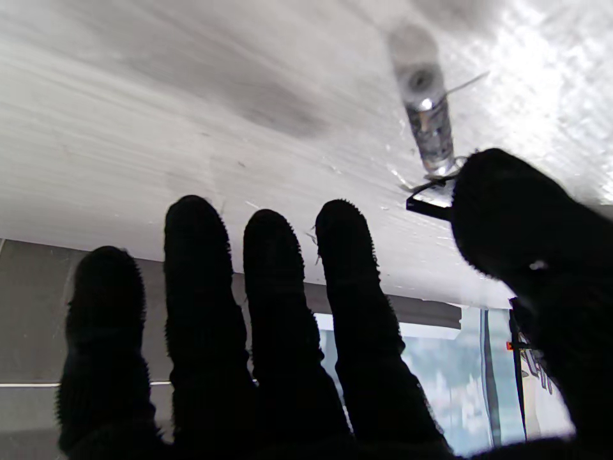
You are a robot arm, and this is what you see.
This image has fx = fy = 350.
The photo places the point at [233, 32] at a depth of 3.0 inches.
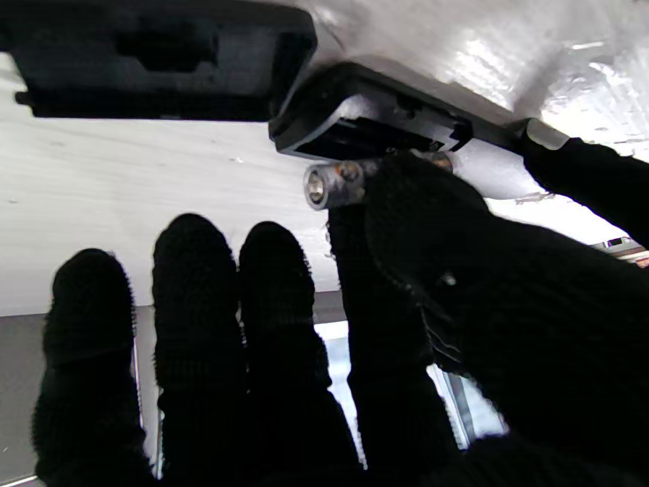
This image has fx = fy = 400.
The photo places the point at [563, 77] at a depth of 4.9 inches.
